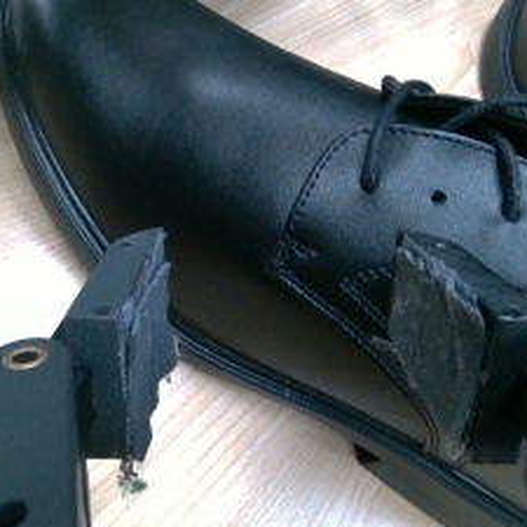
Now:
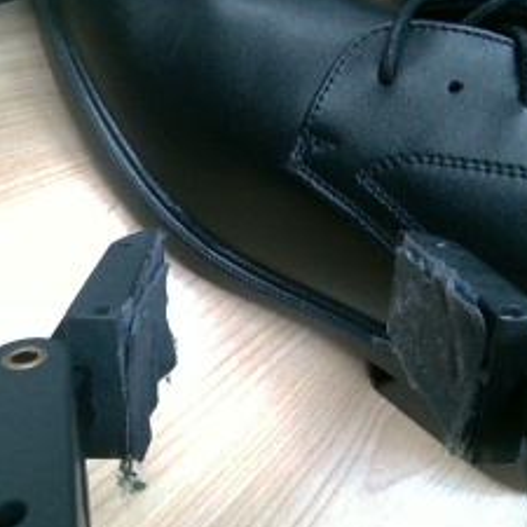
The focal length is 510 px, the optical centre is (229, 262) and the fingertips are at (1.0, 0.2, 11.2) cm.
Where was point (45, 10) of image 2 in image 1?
[9, 88]
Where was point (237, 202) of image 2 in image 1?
[217, 298]
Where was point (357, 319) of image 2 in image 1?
[341, 407]
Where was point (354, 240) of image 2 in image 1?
[339, 345]
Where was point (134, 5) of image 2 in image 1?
[106, 92]
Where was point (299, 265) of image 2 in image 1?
[282, 360]
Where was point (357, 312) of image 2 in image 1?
[341, 402]
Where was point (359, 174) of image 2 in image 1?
[343, 282]
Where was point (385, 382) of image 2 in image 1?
[369, 460]
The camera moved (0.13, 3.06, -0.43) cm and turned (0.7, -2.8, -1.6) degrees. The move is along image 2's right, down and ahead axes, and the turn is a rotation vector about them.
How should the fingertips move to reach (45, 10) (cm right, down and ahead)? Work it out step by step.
In image 1: (9, 88)
Lens distortion: small
With the camera's turn undone = (9, 88) rotated by (-0.7, 2.8, 1.6) degrees = (43, 93)
Shift in y = 93 - 10 = 83 px
Pixels from centre = 93 - 262 = -169 px
Depth = (focal length · move down - pixels from centre · move ahead) / shift = (510 · 3.06 - (-169) · (-0.43)) / 83 = (1560.6 - 72.67) / 83 = 1487.93 / 83 = 17.9 cm
Right of the camera = (x - centre x) · depth / focal length = (45 - 229) · 17.9 / 510 = -6.5 cm
Down from the camera = (y - centre y) · depth / focal length = (10 - 262) · 17.9 / 510 = -8.8 cm
Offset = (right, down, depth) - fingertips = (-6.5, -8.8, 17.9) - (1.0, 0.2, 11.2) = (-7.5, -9.0, 6.7) cm
Would closing now pinch that exact spot? no
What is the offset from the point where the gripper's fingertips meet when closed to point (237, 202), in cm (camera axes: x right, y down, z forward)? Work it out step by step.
In image 1: (217, 298)
Lens distortion: small
With the camera's turn undone = (217, 298) rotated by (-0.7, 2.8, 1.6) degrees = (241, 304)
Shift in y = 304 - 202 = 102 px
Pixels from centre = 304 - 262 = 42 px
Depth = (focal length · move down - pixels from centre · move ahead) / shift = (510 · 3.06 - 42 · (-0.43)) / 102 = (1560.6 - (-18.06)) / 102 = 1578.66 / 102 = 15.5 cm
Right of the camera = (x - centre x) · depth / focal length = (237 - 229) · 15.5 / 510 = 0.2 cm
Down from the camera = (y - centre y) · depth / focal length = (202 - 262) · 15.5 / 510 = -1.8 cm
Offset = (right, down, depth) - fingertips = (0.2, -1.8, 15.5) - (1.0, 0.2, 11.2) = (-0.8, -2.0, 4.3) cm
Would closing now pinch that exact spot? no
